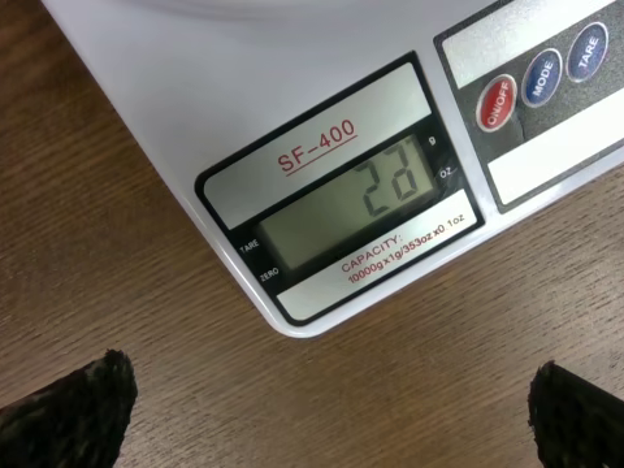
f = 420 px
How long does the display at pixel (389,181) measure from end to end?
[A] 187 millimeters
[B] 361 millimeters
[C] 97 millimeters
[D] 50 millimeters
D
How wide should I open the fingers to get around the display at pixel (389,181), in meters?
0.017 meters
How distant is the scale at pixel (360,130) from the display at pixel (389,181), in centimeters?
1.7 centimeters
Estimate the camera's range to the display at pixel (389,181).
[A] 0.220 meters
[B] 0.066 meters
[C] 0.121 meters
C
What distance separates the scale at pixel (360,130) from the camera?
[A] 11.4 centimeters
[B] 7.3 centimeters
A
